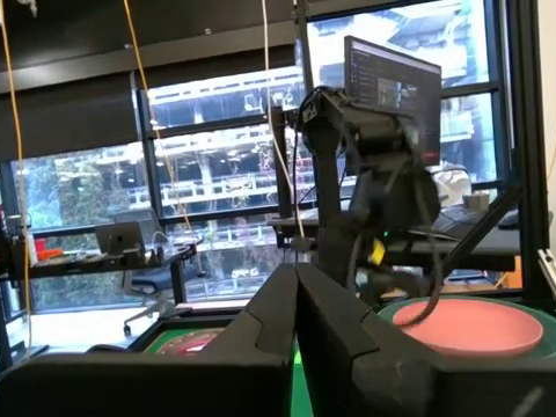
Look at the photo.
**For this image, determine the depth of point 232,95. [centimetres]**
293.7 cm

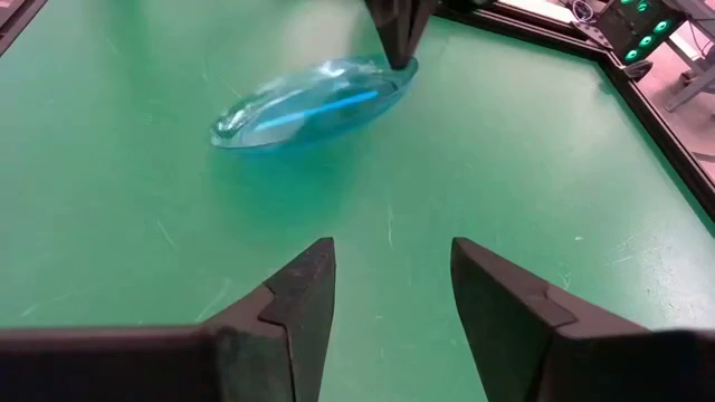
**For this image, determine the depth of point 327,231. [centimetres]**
26.1 cm

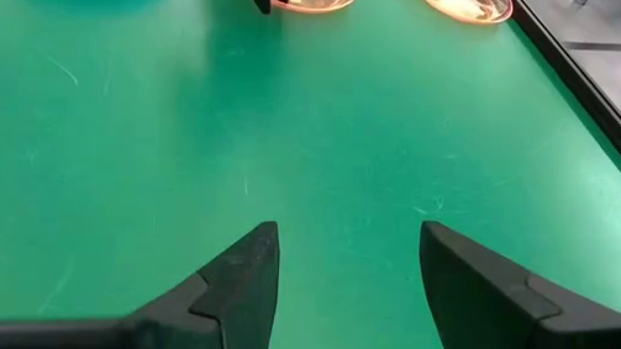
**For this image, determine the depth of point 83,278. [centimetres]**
23.1 cm

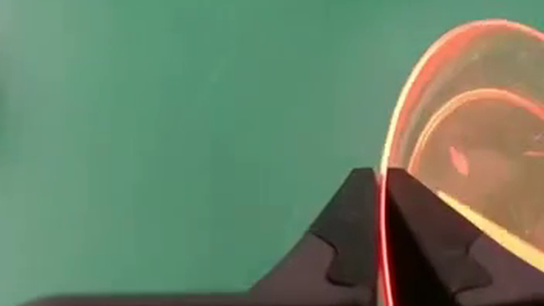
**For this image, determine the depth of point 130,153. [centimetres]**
29.6 cm

